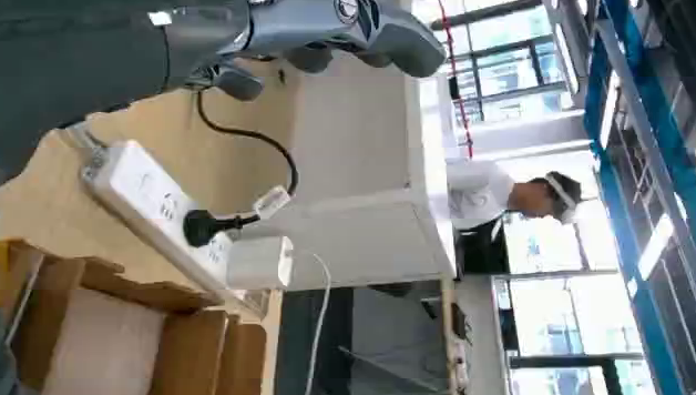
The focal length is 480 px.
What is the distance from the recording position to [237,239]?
1.851 feet

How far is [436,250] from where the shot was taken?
58.2cm

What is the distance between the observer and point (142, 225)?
450 millimetres

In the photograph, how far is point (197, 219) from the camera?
0.494 metres

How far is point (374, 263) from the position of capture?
61.4 cm

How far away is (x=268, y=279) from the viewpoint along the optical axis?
1.720ft
